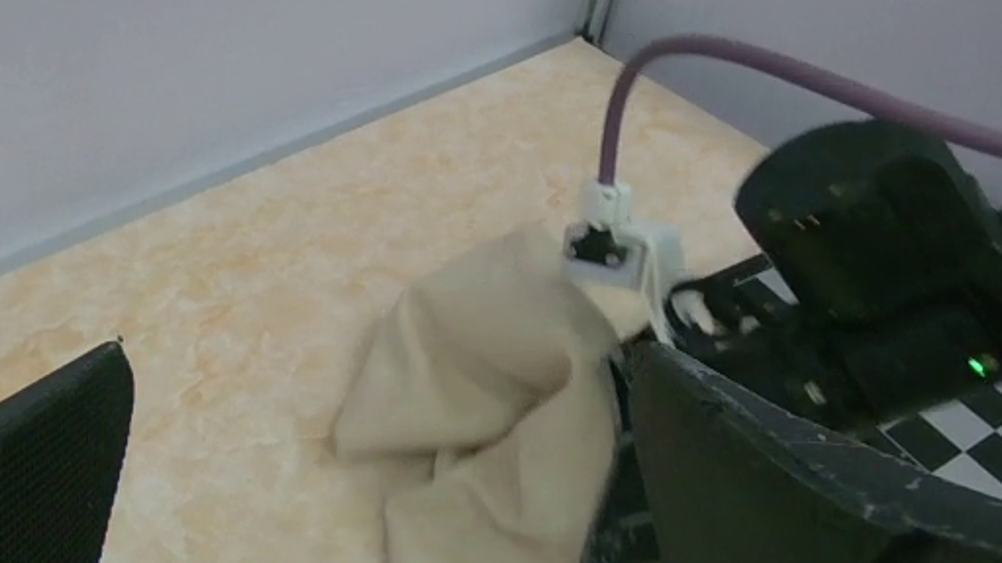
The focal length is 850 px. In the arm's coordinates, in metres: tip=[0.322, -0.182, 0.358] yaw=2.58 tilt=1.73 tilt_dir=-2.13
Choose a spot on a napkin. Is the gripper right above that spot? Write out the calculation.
Napkin: pixel (506, 432)
Where the gripper would land: below the picture
Gap right in the picture: about 0.091 m
Gap up in the picture: about 0.218 m
Picture right, in the arm's axes = (cos(yaw), sin(yaw)) = (cos(2.58), sin(2.58)) = (-0.846, 0.533)
Picture up, in the arm's axes = (-sin(yaw), cos(yaw)) = (-0.533, -0.846)
Move = gap right * picture right + gap up * picture up = 0.091 * (-0.846, 0.533) + 0.218 * (-0.533, -0.846) = (-0.193, -0.136) m
New position = tip + move = (0.322, -0.182) + (-0.193, -0.136) = (0.129, -0.318) m
Length of the move = sqrt((-0.193)^2 + (-0.136)^2) = 0.236 m
Lined up (within 0.02 m)? 0.236 >= 0.02, so no
